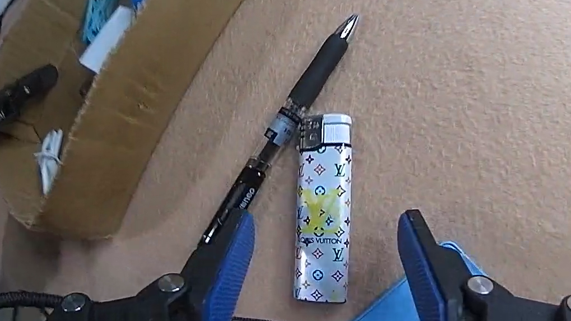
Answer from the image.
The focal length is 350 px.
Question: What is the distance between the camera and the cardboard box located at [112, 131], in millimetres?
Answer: Approximately 142 millimetres.

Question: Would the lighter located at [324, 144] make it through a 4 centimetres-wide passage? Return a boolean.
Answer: True

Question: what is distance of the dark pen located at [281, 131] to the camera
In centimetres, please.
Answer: Approximately 15.8 centimetres.

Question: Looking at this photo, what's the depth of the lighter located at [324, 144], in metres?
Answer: Approximately 0.150 metres.

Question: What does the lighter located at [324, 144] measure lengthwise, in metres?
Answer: Approximately 0.081 metres.

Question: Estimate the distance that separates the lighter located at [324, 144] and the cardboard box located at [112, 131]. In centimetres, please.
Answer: Approximately 10.0 centimetres.

